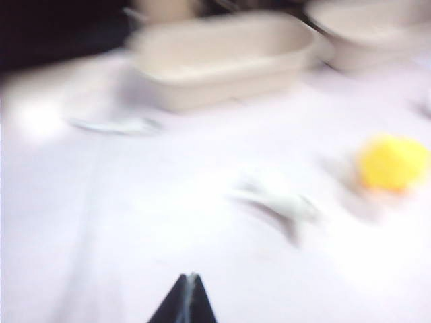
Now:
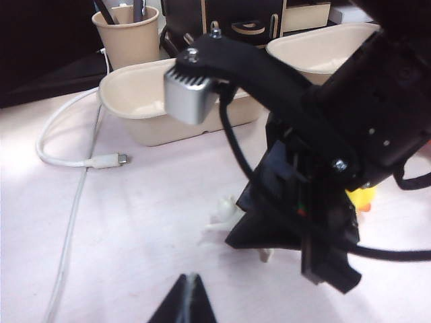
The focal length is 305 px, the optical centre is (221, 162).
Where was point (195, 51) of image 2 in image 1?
moved
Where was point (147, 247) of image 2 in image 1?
[176, 217]
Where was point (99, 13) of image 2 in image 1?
out of view
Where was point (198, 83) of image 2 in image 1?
moved
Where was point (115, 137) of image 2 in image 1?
[144, 103]
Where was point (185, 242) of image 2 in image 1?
[215, 214]
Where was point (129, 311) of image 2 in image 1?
[157, 279]
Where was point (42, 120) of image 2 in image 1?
[71, 81]
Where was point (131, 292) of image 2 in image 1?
[159, 261]
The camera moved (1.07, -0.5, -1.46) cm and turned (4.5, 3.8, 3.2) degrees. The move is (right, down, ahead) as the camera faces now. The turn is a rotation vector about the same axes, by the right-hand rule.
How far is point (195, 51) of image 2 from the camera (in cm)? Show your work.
Same point in image 1: it moved, so can't triangulate
Depth by eye ≈ 15.2 cm
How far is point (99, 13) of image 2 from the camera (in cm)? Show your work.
Same point in image 1: out of view, so can't triangulate
Depth by eye ≈ 34.7 cm
